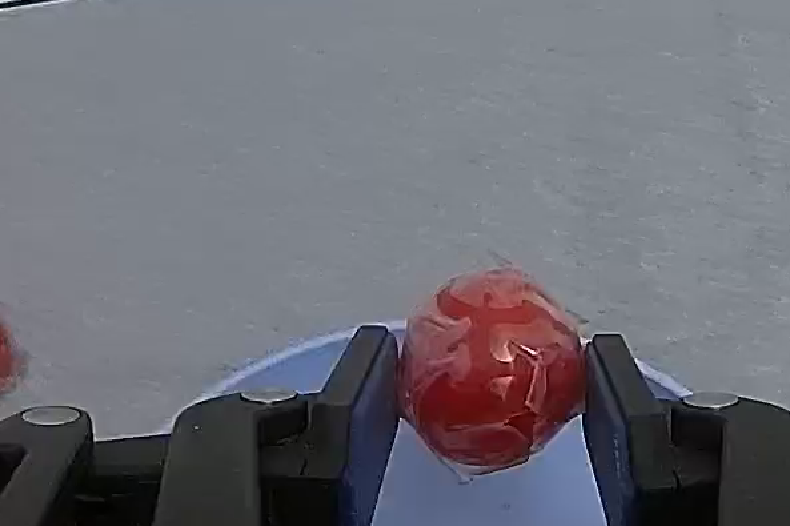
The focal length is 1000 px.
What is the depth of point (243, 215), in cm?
34.6
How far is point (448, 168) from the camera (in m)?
0.34
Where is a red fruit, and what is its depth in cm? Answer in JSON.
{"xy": [489, 380], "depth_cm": 13.5}
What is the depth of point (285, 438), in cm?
10.4
